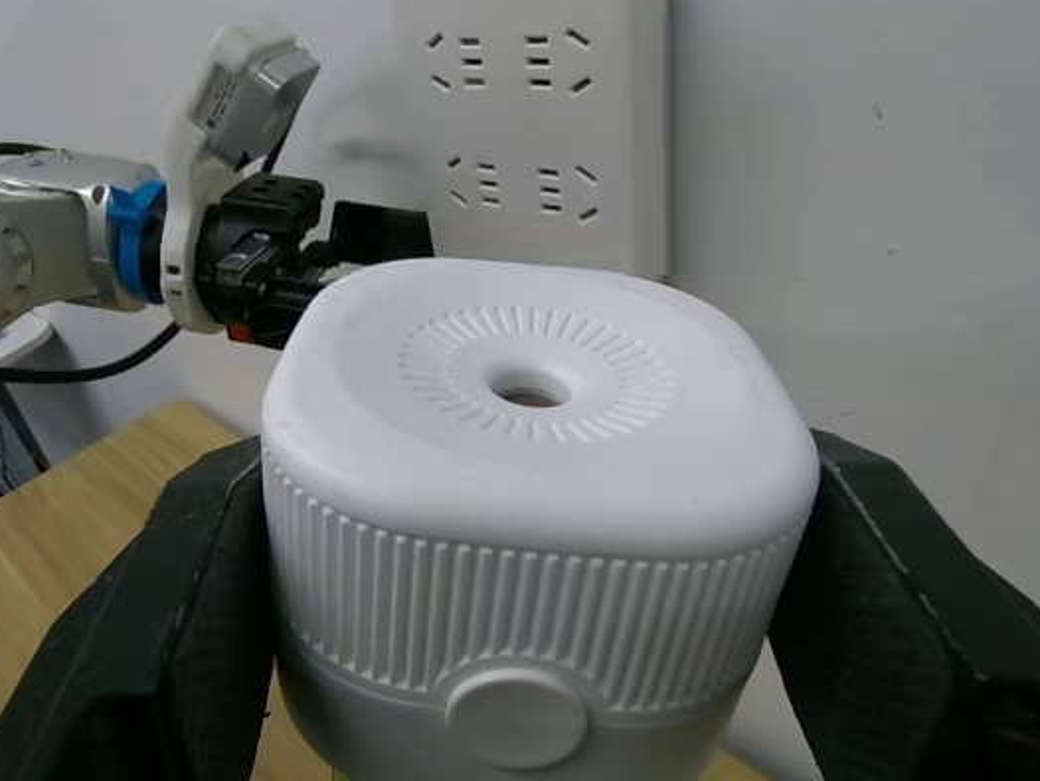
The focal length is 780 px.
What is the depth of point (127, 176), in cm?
29.7
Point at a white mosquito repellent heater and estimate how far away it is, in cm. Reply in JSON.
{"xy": [544, 473], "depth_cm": 6.7}
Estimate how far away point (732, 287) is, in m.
0.25
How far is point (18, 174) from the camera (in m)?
0.29
